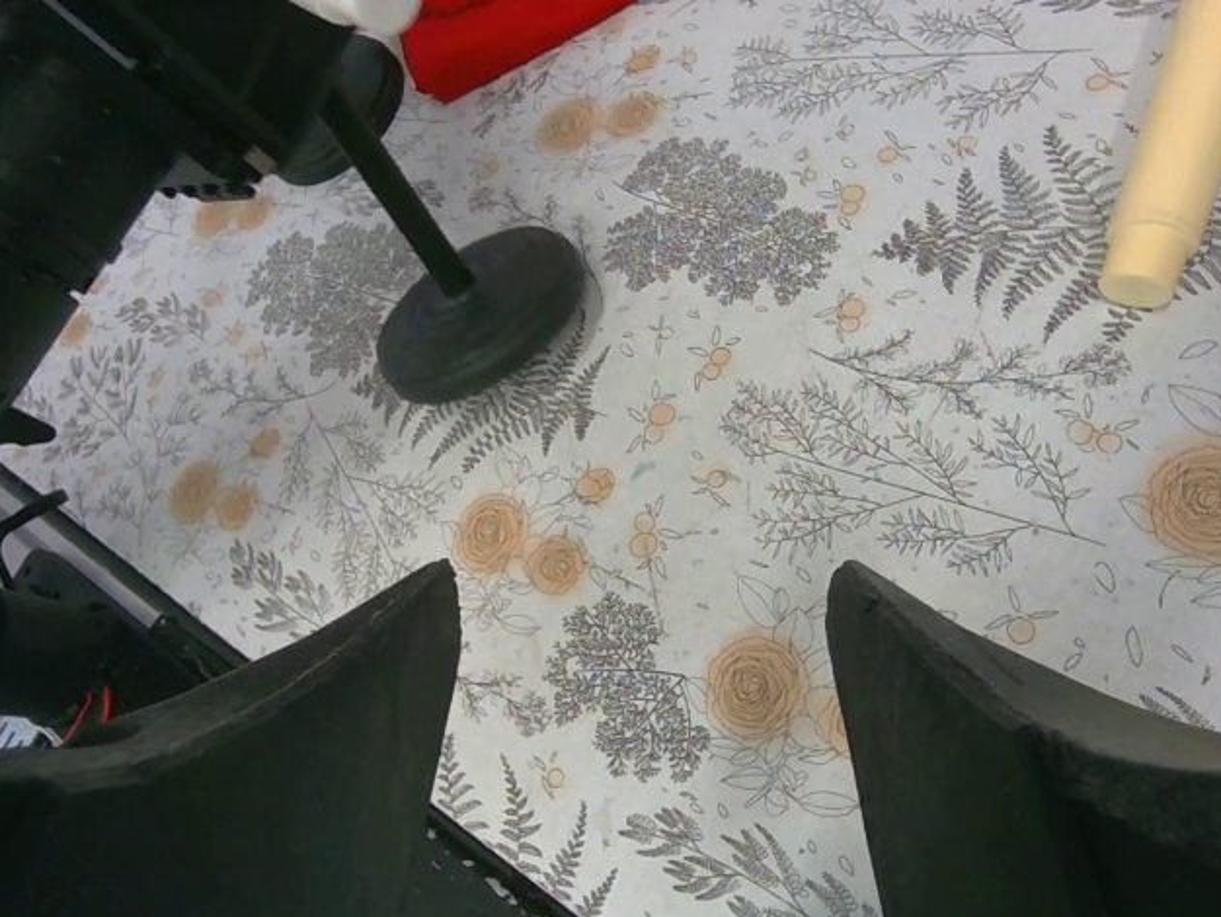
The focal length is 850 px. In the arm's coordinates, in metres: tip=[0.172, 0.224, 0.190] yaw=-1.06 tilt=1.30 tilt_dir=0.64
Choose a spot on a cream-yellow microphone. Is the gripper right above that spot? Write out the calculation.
Cream-yellow microphone: at (1140, 258)
Spot straight below the gripper: (856, 707)
Gap right in the image ≈ 0.118 m
Gap up in the image ≈ 0.145 m
Image right, in the arm's axes = (cos(yaw), sin(yaw)) = (cos(-1.06), sin(-1.06)) = (0.489, -0.872)
Image up, in the arm's axes = (-sin(yaw), cos(yaw)) = (0.872, 0.489)
Move = gap right × image right + gap up × image up = 0.118 × (0.489, -0.872) + 0.145 × (0.872, 0.489) = (0.184, -0.032) m
New position = tip + move = (0.172, 0.224) + (0.184, -0.032) = (0.356, 0.192) m
Length of the move = √(0.184² + (-0.032)²) = 0.187 m
Lined up (within 0.02 m)? 0.187 ≥ 0.02, so no
